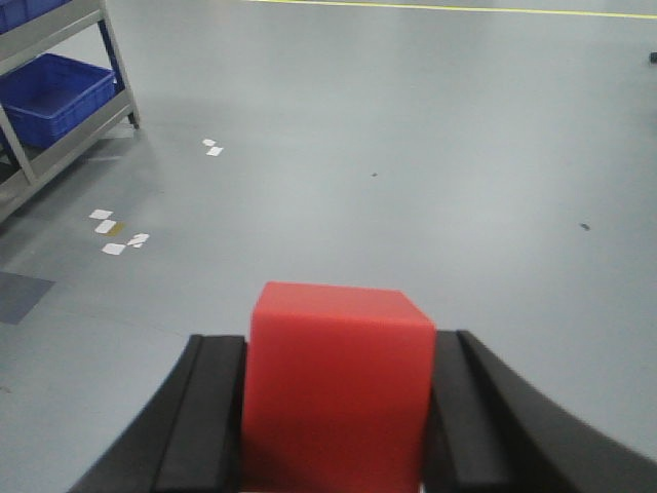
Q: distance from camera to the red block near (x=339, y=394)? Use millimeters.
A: Roughly 99 millimeters from the viewpoint.
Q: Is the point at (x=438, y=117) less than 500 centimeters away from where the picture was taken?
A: Yes.
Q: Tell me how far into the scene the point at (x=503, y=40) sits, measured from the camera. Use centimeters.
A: Estimated at 272.0 centimeters.
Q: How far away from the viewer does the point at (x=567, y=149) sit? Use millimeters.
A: The depth is 1881 millimeters.
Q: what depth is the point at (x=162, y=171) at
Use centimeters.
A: The depth is 196.1 centimeters.
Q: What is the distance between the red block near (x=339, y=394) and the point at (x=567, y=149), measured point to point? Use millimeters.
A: roughly 2017 millimeters
